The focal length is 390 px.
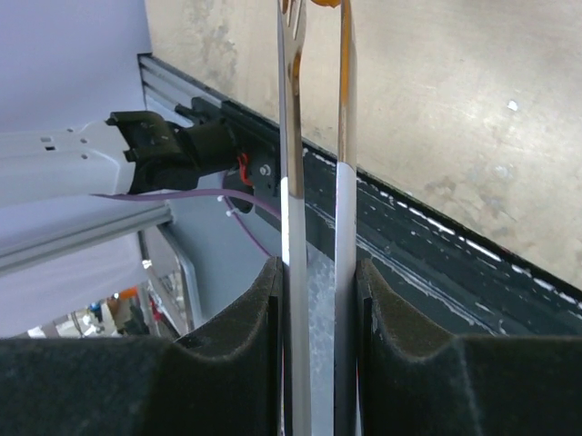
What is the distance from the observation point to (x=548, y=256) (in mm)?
248

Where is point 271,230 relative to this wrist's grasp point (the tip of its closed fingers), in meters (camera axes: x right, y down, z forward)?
(-0.037, -0.002, 0.374)

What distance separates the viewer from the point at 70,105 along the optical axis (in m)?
0.67

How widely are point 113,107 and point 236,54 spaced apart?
344 millimetres

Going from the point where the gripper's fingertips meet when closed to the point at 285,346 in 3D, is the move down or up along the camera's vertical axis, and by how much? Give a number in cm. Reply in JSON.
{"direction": "down", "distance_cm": 1.9}

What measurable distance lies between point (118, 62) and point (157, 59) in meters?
0.07

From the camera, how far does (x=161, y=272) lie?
102.9cm

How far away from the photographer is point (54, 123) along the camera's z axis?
663mm

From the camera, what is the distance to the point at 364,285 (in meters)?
0.11

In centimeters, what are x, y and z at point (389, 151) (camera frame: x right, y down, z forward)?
(8.5, -5.7, 33.0)

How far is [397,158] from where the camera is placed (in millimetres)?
325

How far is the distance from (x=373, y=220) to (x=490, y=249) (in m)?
0.11

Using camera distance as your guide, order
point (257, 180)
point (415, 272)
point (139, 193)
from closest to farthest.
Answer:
point (415, 272) → point (139, 193) → point (257, 180)

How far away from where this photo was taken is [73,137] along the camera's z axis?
0.39 meters

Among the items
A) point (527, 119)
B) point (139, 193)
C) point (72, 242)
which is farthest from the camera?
point (72, 242)

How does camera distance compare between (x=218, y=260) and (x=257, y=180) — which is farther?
(x=218, y=260)

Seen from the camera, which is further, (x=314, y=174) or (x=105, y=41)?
(x=105, y=41)

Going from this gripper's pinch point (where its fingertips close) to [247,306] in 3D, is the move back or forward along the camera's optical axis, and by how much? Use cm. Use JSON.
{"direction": "back", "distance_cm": 5.3}

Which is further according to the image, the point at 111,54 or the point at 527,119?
the point at 111,54

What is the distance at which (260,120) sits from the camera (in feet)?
1.55

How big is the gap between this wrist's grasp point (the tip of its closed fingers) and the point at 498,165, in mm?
178

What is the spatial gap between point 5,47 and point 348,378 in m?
0.69

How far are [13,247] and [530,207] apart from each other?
2.554 feet

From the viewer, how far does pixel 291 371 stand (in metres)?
0.12

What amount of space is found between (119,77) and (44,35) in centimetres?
11.7

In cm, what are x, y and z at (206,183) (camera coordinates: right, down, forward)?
(-12.0, -5.0, 58.5)

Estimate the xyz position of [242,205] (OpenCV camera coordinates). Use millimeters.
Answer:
(-66, -17, 556)
